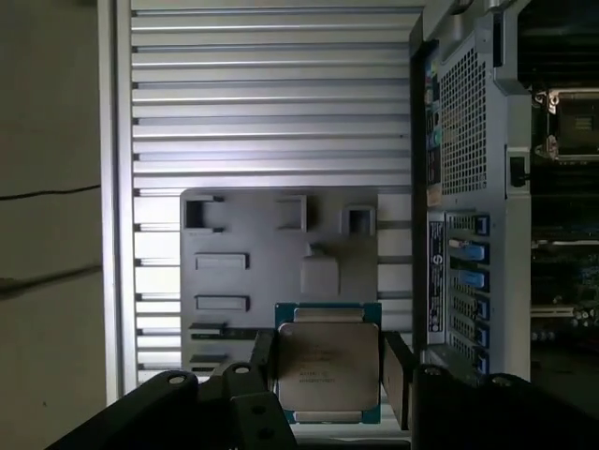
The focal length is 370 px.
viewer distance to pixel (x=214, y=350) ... 41.1cm
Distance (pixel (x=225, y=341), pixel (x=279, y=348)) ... 27.3cm
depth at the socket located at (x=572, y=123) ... 38.4cm
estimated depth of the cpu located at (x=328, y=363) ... 15.6cm
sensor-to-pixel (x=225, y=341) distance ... 40.8cm
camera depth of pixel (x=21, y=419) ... 129.4cm
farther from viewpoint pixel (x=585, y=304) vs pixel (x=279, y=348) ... pixel (x=585, y=304)
